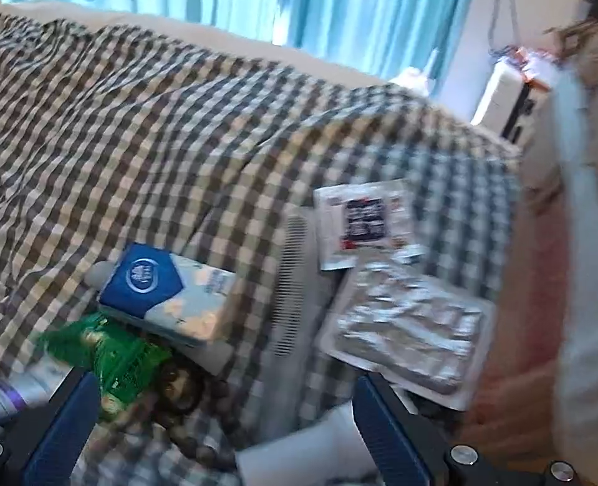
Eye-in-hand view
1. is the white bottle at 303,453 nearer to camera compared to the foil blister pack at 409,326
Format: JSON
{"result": true}
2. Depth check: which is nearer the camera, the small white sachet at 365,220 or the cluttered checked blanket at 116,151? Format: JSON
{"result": "small white sachet"}
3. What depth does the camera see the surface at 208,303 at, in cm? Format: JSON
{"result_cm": 21.9}
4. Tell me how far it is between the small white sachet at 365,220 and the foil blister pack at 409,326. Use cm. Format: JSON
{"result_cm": 7.9}
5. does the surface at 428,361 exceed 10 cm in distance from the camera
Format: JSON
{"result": true}
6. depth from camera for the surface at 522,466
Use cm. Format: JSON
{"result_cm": 12.1}
